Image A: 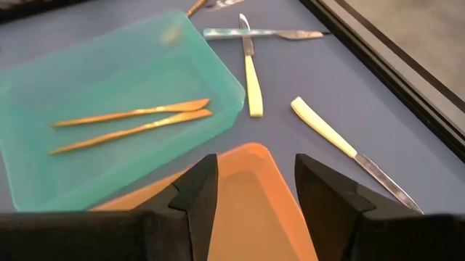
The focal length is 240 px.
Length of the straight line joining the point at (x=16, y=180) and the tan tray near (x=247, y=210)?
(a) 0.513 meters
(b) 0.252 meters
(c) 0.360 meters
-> (b) 0.252 meters
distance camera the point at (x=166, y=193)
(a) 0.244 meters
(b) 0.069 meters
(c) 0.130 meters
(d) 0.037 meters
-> (b) 0.069 meters
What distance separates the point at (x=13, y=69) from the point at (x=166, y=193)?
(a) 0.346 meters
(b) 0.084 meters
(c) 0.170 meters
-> (a) 0.346 meters
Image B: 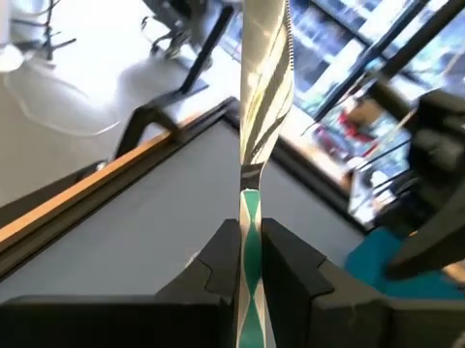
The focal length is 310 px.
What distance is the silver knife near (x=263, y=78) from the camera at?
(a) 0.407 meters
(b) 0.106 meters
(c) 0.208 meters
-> (b) 0.106 meters
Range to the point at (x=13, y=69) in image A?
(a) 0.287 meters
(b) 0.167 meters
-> (a) 0.287 meters
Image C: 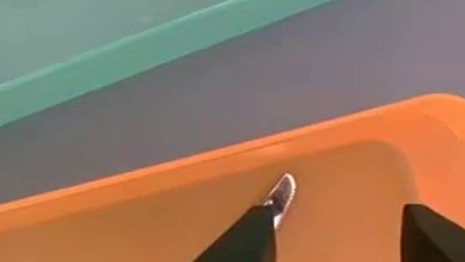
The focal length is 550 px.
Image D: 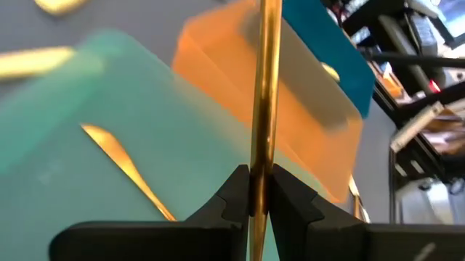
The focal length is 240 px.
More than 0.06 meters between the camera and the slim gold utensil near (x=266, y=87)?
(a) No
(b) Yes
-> (b) Yes
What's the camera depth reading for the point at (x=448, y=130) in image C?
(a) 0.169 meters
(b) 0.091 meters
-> (a) 0.169 meters
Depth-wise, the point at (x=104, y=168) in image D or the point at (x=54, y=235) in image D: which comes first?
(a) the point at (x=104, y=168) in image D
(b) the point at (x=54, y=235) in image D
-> (b) the point at (x=54, y=235) in image D
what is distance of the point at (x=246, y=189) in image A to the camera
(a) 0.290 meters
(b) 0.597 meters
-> (a) 0.290 meters
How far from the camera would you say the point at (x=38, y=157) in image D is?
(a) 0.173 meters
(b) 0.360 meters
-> (a) 0.173 meters
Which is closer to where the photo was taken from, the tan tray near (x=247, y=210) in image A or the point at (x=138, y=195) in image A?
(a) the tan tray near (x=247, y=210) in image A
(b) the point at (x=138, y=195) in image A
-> (b) the point at (x=138, y=195) in image A
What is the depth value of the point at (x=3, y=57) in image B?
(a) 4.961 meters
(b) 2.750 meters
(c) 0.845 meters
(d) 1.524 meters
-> (d) 1.524 meters
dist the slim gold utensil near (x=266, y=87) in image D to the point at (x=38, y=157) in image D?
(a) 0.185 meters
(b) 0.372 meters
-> (a) 0.185 meters
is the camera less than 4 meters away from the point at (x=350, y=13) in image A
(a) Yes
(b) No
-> (a) Yes
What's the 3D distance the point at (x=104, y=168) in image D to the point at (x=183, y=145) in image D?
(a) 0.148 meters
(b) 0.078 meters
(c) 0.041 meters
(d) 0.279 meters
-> (b) 0.078 meters
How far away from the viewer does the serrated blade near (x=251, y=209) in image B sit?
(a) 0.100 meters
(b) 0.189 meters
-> (a) 0.100 meters
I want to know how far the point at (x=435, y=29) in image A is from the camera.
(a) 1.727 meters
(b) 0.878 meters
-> (a) 1.727 meters
